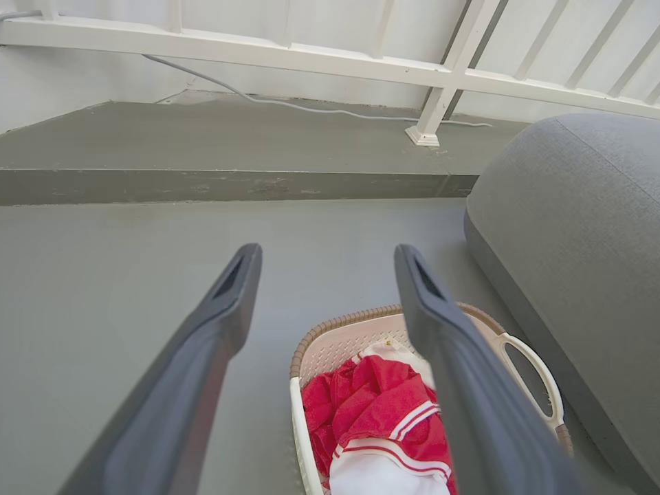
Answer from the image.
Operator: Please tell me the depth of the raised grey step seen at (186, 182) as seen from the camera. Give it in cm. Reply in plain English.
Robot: It's about 59.1 centimetres away.
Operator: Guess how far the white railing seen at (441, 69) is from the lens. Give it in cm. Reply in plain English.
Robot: Its depth is about 71.3 centimetres.
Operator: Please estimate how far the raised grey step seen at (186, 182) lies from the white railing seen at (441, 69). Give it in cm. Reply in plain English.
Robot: About 57.9 centimetres apart.
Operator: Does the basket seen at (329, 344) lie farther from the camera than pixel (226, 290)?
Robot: Yes.
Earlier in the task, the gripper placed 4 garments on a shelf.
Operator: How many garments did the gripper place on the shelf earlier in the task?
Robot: 4 garments
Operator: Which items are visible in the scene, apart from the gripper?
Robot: Basket, red and white clothing, grey upholstered object, railing, cable, step
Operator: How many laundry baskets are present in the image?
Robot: There is one laundry basket in the image.
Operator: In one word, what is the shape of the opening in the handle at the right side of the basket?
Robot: Oval
